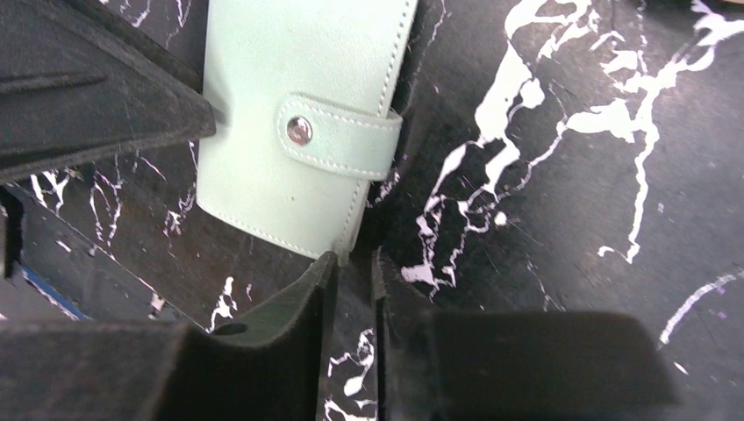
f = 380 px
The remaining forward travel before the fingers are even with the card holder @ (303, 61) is 4 cm.
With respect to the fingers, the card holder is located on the left.
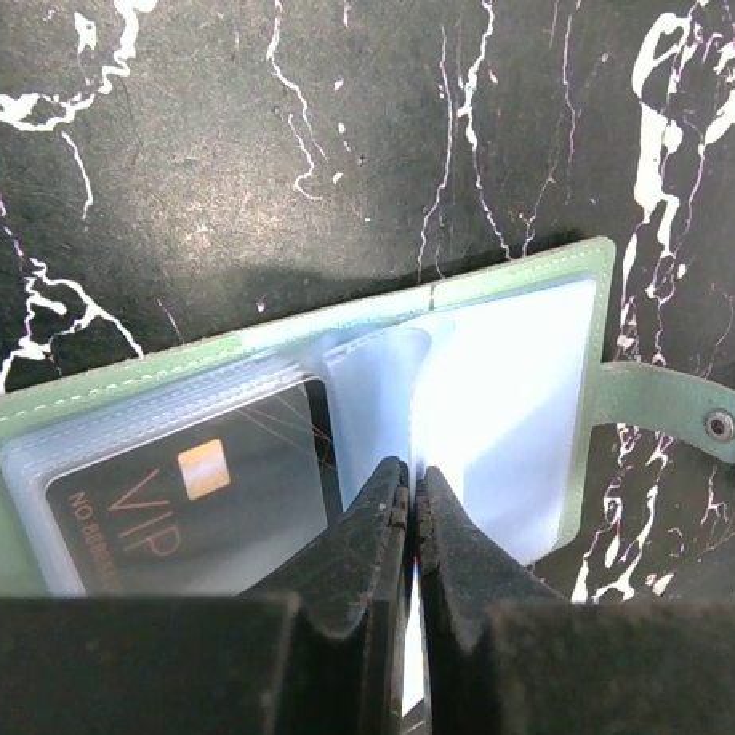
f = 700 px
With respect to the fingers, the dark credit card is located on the left.
